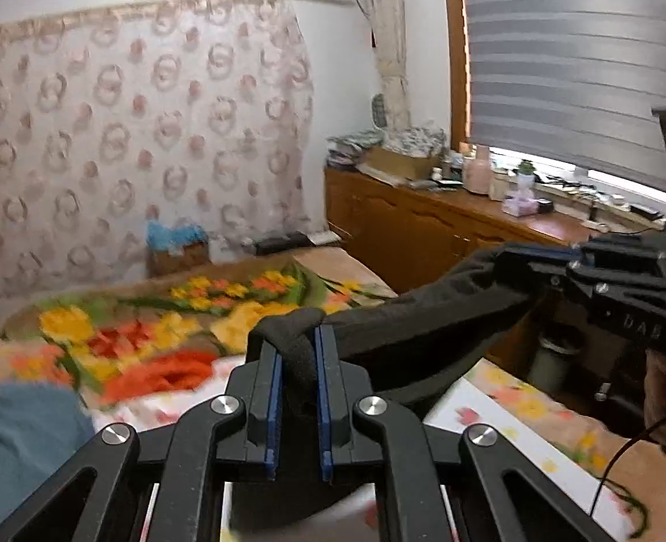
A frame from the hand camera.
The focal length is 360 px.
> From the camera, how far is the spot at pixel 249,389 (meters)?
The z-distance from the camera to the spot at pixel 249,389 is 0.09 m.
> What's the depth of the spot at pixel 94,15 in this frame (meters)?
From the viewpoint of this photo, the spot at pixel 94,15 is 1.15 m away.
> In this image, is the spot at pixel 356,37 over 0.81 m away from the camera? Reply YES or NO.
YES
> What depth does the camera see the spot at pixel 466,67 at (meters)?
As far as I can tell, the spot at pixel 466,67 is 1.67 m from the camera.
> How much larger is the depth of the spot at pixel 332,12 than that of the spot at pixel 550,364 (meters)?
The depth gap between the spot at pixel 550,364 and the farther spot at pixel 332,12 is 0.48 m.
> What's the as-the-crow-flies distance from the spot at pixel 249,389 to the spot at pixel 466,67 (meters)?
The spot at pixel 249,389 and the spot at pixel 466,67 are 2.11 m apart.
> Distance, the spot at pixel 356,37 to the spot at pixel 94,15 (meters)?
The direct distance between the spot at pixel 356,37 and the spot at pixel 94,15 works out to 1.60 m.
> what's the real distance the spot at pixel 57,415 to the spot at pixel 550,364
[meters]
The spot at pixel 57,415 and the spot at pixel 550,364 are 1.67 m apart.
